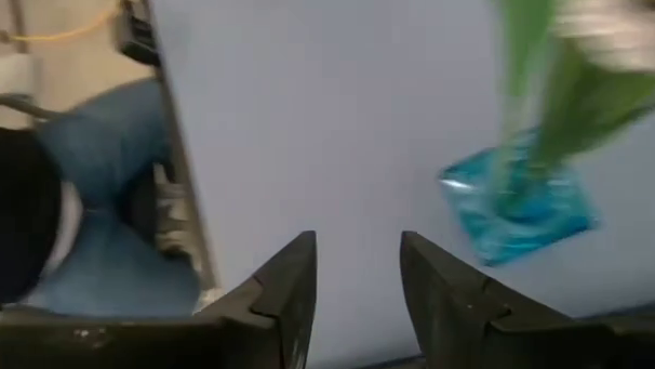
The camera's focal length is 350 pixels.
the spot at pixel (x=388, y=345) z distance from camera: 12 inches
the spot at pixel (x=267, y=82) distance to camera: 15 inches
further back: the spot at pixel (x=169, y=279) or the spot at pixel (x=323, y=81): the spot at pixel (x=169, y=279)
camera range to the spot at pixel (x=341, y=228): 13 inches
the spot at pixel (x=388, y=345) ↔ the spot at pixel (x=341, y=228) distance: 4 inches
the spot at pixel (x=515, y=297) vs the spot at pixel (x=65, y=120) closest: the spot at pixel (x=515, y=297)
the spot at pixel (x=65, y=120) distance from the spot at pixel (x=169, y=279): 17 inches
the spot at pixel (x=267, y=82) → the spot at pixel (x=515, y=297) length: 14 inches
